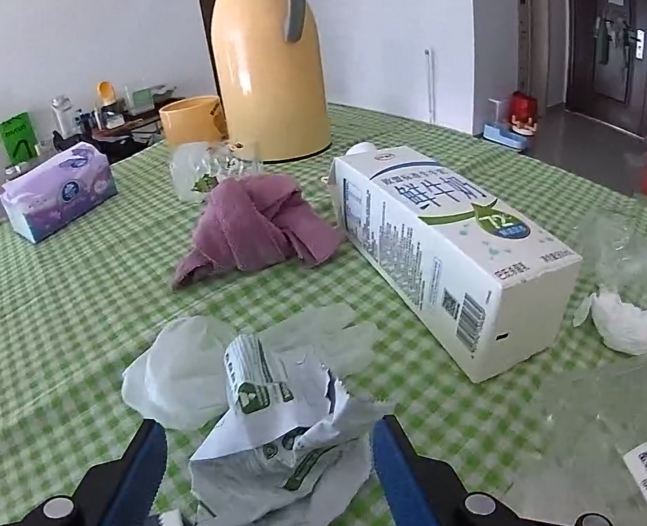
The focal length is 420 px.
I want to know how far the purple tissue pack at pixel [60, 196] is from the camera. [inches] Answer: about 17 in
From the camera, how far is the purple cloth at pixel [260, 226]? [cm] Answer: about 31 cm
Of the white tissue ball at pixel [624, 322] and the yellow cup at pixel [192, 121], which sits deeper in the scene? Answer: the yellow cup
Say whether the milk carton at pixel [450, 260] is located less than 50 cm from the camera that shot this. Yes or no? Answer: yes
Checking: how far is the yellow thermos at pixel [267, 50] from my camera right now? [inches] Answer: about 18 in
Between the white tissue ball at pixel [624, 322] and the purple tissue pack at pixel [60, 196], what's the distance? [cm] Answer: about 57 cm
